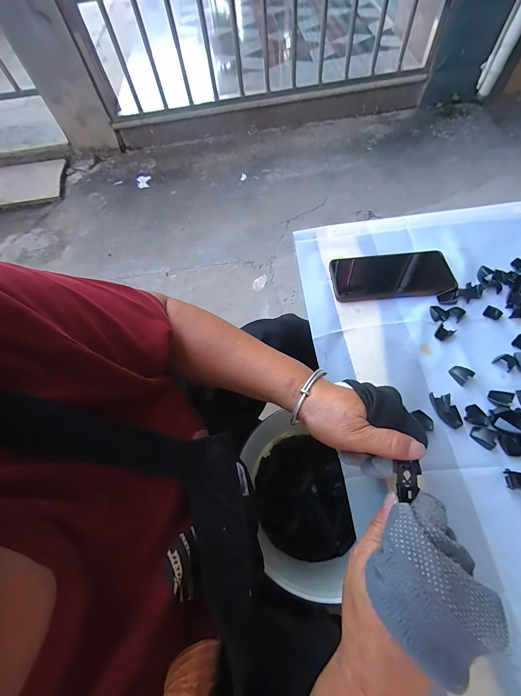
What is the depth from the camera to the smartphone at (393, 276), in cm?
42.9
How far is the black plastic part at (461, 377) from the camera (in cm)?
35.0
